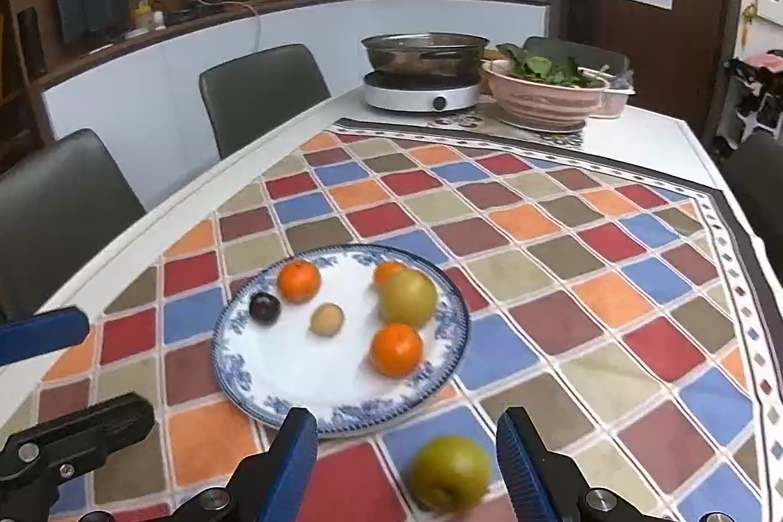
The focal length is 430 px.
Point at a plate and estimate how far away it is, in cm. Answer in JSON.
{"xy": [278, 367], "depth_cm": 33.3}
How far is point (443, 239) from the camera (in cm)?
46.6
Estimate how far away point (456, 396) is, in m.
0.314
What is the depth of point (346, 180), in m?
0.583
